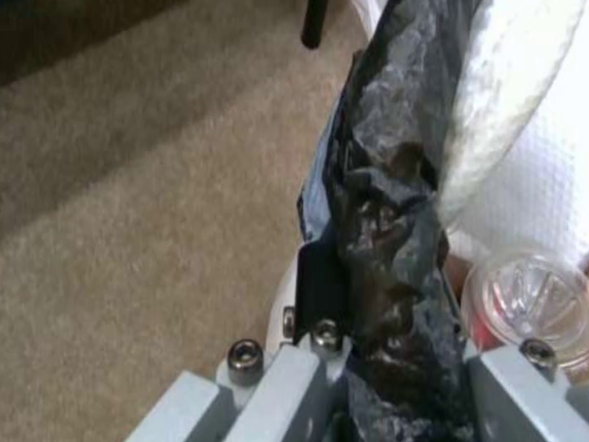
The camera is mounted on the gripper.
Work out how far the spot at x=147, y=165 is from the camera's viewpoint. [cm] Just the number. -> 43.4
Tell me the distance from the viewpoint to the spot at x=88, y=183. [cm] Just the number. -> 41.6
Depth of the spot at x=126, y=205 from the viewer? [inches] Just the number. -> 16.3
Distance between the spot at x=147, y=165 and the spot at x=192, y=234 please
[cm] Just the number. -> 7.5
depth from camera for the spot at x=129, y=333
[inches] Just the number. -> 14.6
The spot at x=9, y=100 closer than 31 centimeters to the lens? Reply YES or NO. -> NO
